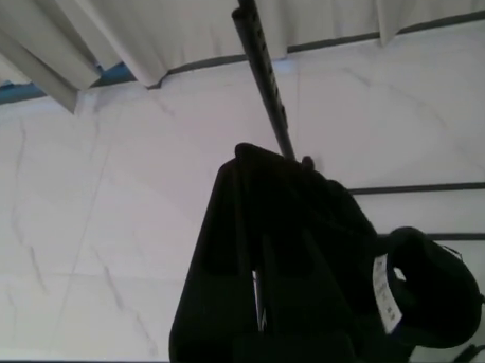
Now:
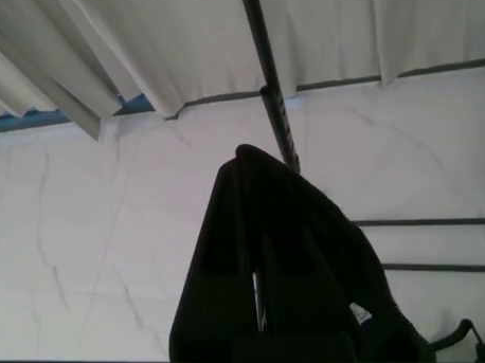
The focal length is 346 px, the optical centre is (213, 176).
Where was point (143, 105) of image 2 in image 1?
[123, 74]
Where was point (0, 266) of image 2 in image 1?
out of view
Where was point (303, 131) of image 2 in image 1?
[295, 96]
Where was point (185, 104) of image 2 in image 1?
[168, 71]
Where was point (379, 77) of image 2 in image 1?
[378, 34]
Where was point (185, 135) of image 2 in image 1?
[169, 105]
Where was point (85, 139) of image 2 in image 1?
[61, 113]
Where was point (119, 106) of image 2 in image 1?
[97, 76]
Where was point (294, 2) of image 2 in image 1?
out of view
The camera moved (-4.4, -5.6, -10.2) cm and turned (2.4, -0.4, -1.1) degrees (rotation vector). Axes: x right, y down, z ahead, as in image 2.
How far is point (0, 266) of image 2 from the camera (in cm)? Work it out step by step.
Match in image 1: out of view, so can't triangulate
Depth by eye ≈ 158.2 cm
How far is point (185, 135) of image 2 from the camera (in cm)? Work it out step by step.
Match in image 1: (169, 105)
Lens distortion: small
Corrected for the turn = (169, 105) rotated by (-2.4, 0.4, 1.1) degrees = (173, 119)
Shift in y = 119 − 135 = -16 px
Pixels from centre = 119 − 176 = -57 px
Depth = (focal length × move down − pixels from centre × move ahead) ÷ shift = (346 × (-5.6) − (-57) × (-10.2)) ÷ (-16) = (-1937.6 − 581.4) ÷ (-16) = -2519 ÷ (-16) = 157.4 cm
